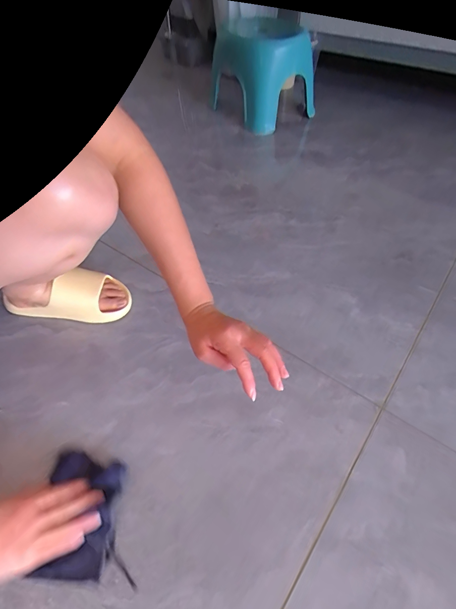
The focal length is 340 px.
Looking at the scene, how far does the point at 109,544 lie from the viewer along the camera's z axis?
413 millimetres

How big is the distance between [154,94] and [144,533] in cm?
146.2

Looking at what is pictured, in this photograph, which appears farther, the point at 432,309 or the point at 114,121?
the point at 432,309

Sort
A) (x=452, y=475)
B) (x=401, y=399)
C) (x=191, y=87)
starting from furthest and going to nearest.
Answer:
(x=191, y=87)
(x=401, y=399)
(x=452, y=475)

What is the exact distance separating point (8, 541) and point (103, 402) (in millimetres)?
197

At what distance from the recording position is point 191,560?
0.408 m

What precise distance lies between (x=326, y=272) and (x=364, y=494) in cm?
38.7

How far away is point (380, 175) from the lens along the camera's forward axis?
823mm

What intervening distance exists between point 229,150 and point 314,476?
0.880 m

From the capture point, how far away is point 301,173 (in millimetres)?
937

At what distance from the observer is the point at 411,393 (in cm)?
52.6

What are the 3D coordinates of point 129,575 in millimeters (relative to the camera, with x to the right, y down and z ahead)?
(-116, 320, 400)

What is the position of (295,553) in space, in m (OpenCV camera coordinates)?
(0.081, 0.299, 0.406)

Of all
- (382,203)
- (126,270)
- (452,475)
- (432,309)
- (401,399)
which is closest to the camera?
(452,475)

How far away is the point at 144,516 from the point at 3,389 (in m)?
0.310

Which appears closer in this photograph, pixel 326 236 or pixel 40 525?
pixel 40 525

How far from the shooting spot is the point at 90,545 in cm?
41.0

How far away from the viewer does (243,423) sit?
1.650 ft

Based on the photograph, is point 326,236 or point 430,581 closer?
point 430,581

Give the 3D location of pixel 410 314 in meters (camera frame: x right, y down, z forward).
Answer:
(0.327, 0.018, 0.605)

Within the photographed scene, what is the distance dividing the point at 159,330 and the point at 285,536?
36.4cm

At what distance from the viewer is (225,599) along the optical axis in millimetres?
383

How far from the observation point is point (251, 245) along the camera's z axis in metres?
0.717
